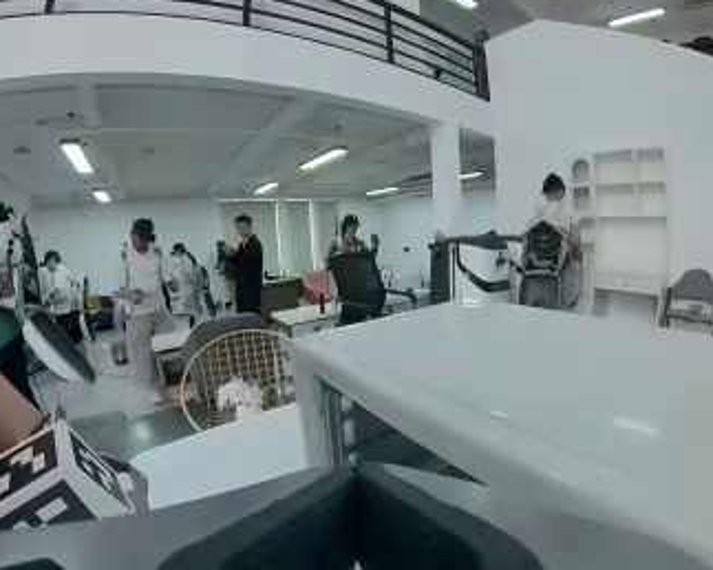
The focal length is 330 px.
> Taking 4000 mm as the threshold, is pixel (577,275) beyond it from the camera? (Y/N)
N
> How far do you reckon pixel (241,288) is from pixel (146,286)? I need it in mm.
Roughly 1326 mm in a straight line.
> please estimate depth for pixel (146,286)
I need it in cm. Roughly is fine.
Pixel (146,286) sits about 238 cm away.
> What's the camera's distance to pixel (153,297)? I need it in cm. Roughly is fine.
That's 242 cm.
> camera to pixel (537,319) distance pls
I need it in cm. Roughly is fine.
Looks like 33 cm.
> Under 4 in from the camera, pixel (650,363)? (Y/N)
N
